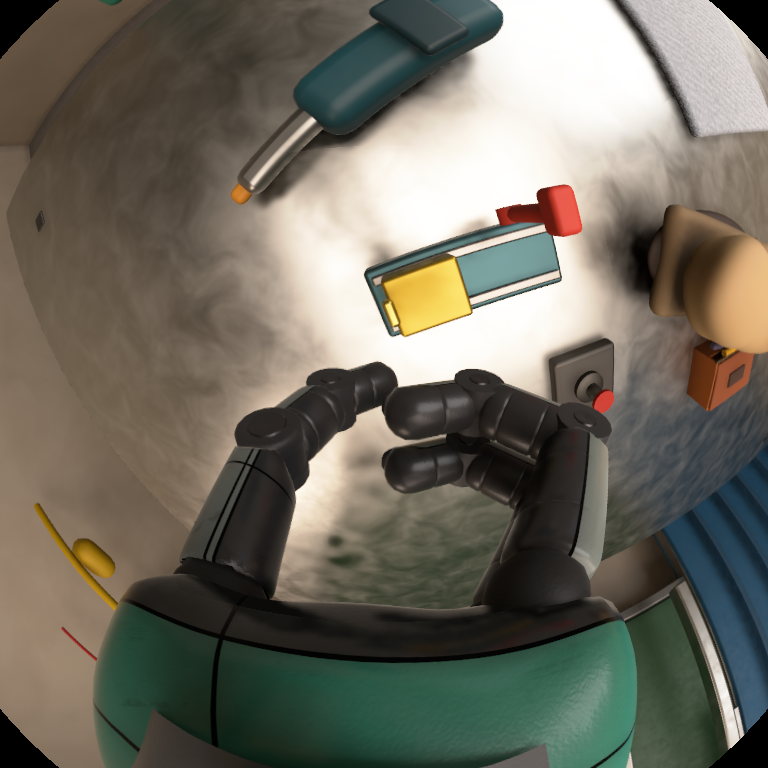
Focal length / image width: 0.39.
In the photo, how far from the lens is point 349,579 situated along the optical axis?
50.9cm

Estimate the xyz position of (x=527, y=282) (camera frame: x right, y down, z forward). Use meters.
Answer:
(0.114, -0.081, 0.214)

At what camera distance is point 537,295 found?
0.814 ft

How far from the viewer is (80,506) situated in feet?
2.746

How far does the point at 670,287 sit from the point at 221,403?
48.3 centimetres

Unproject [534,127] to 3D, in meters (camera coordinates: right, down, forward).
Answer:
(0.130, -0.221, 0.172)

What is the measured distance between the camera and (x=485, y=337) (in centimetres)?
27.0

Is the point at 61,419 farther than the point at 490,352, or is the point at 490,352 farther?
the point at 61,419

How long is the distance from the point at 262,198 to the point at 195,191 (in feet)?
0.239

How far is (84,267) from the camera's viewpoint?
0.730ft

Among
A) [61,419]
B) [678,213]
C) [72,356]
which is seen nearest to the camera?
[678,213]

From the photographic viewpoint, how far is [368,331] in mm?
270

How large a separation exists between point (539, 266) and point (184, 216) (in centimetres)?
32.1

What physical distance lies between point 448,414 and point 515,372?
0.774 ft

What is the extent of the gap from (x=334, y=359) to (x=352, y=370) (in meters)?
0.171

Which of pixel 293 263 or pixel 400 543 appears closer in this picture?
pixel 293 263

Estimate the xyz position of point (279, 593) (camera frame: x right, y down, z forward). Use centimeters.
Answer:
(-25.1, 50.3, 57.8)

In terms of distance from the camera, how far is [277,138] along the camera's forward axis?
15.4cm

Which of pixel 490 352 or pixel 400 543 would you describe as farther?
pixel 400 543

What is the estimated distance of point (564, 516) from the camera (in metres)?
0.043

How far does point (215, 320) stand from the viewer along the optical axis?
0.866 feet

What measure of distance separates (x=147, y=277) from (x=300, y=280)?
0.178m

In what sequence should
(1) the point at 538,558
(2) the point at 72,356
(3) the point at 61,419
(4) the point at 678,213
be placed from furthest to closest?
(3) the point at 61,419 → (2) the point at 72,356 → (4) the point at 678,213 → (1) the point at 538,558
